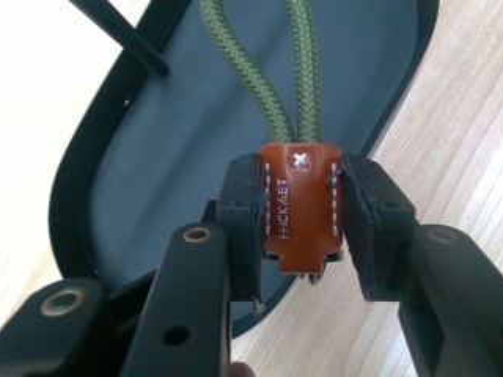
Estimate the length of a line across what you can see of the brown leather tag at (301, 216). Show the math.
True span: about 3.8 cm
Endpoints: (301, 143), (301, 272)
Span in the image = 272 - 143 = 129 px
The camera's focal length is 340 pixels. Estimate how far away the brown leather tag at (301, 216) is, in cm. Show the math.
Distance from the camera = focal length * true span / span in the image = 340 * 3.8 / 129 = 10.0 cm
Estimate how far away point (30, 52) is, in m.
0.23
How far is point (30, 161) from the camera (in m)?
0.23
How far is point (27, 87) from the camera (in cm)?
23.2
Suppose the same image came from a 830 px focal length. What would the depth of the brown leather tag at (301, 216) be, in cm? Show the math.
Distance from the camera = focal length * true span / span in the image = 830 * 3.8 / 129 = 24.4 cm
